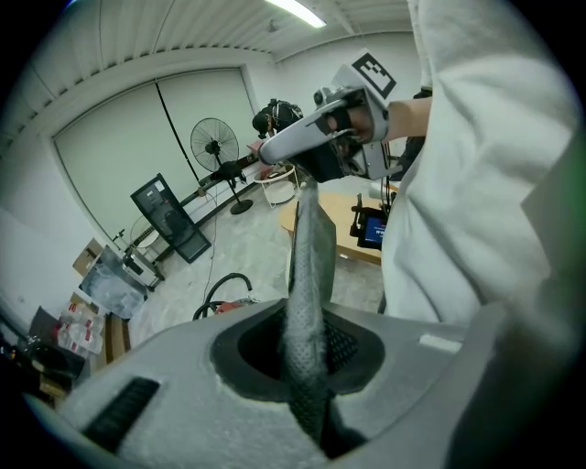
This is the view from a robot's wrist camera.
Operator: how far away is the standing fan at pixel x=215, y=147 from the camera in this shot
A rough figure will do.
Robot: 1.7 metres.
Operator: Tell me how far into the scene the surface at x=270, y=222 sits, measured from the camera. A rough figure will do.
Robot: 1.8 metres.
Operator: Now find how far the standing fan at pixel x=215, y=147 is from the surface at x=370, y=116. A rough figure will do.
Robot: 2.2 metres.
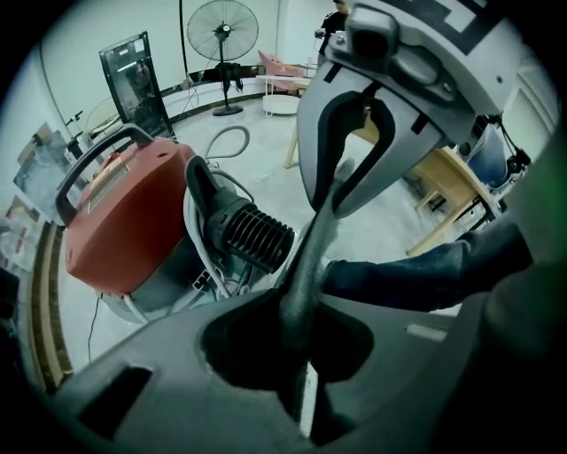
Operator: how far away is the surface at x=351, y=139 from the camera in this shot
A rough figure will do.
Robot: 1.2 metres.
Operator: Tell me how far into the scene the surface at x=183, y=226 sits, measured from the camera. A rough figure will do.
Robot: 0.1 metres.
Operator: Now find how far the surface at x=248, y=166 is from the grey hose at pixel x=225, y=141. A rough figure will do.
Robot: 0.5 metres.
